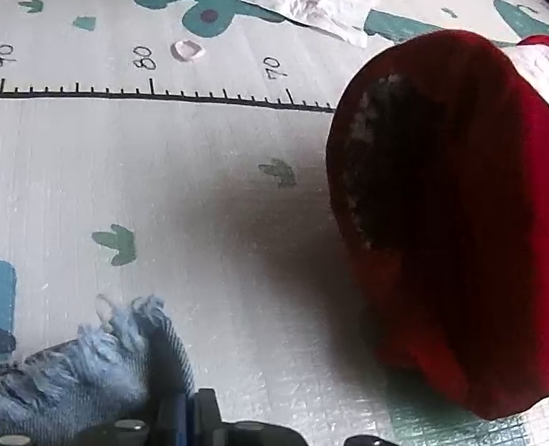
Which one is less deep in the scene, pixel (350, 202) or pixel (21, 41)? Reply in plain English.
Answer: When pixel (350, 202) and pixel (21, 41) are compared by distance to the camera, the closer is pixel (350, 202).
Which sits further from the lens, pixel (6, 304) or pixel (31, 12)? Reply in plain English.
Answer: Of pixel (31, 12) and pixel (6, 304), the camera is farther from pixel (31, 12).
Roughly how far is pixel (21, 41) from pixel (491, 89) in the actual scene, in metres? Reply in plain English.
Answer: Between pixel (21, 41) and pixel (491, 89), the distance is 0.312 meters.
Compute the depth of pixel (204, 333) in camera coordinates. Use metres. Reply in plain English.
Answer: By my estimate, pixel (204, 333) is 0.244 meters from the camera.
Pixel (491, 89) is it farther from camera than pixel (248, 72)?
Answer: no
